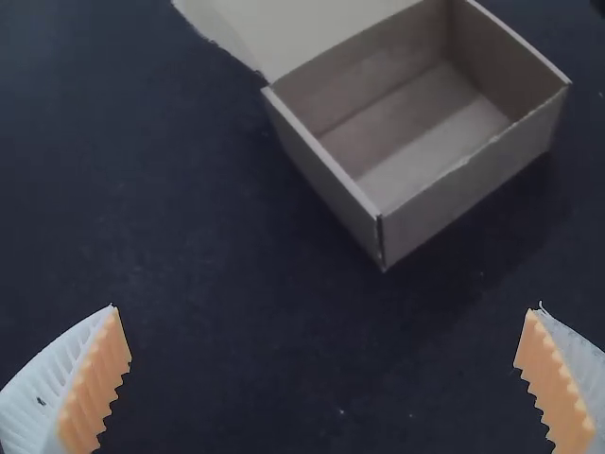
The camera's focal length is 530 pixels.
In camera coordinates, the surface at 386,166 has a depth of 0.398m.
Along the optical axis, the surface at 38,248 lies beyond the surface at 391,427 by 0.095m.
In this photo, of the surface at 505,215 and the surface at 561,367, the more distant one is the surface at 505,215.
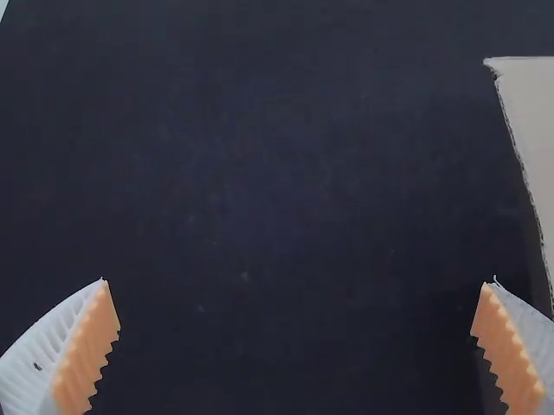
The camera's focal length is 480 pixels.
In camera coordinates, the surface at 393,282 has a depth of 0.294m.
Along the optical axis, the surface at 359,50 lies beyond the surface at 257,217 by 0.053m.
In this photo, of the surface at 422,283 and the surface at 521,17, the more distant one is the surface at 521,17.
